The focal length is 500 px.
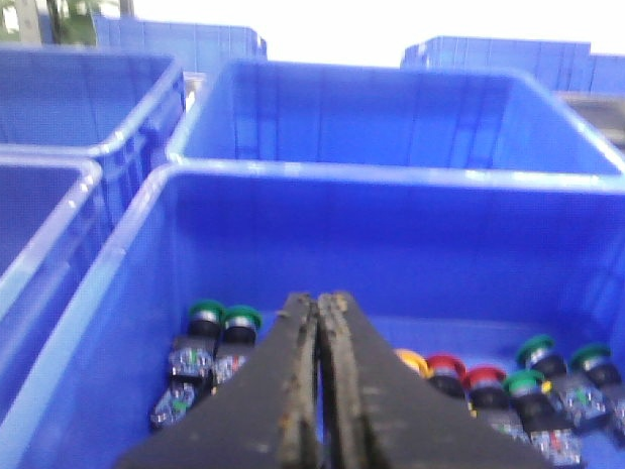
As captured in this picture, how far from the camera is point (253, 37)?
120.3cm

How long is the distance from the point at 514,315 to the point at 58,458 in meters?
0.400

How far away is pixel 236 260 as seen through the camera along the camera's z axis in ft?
1.479

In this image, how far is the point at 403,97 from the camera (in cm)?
67.8

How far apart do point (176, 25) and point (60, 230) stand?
38.81 inches

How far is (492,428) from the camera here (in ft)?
0.210

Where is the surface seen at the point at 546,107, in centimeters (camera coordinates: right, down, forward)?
(27.7, -15.1, 58.6)

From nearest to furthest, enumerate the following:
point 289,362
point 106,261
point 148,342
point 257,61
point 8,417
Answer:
point 289,362, point 8,417, point 106,261, point 148,342, point 257,61

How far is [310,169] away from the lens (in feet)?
1.366

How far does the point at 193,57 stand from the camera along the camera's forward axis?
120.2 centimetres

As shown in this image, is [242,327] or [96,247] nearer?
[96,247]

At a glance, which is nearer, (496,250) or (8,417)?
(8,417)

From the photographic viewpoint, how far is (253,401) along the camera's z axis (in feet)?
0.229

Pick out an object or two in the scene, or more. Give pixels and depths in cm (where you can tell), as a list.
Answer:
- yellow button [411,361]
- blue crate [345,177]: 40.9 cm

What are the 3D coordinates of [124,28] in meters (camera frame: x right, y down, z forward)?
(-0.446, -0.489, 1.177)

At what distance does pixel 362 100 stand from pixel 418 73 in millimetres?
82

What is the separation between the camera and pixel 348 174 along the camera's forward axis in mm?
412

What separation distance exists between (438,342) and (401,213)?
0.139 m
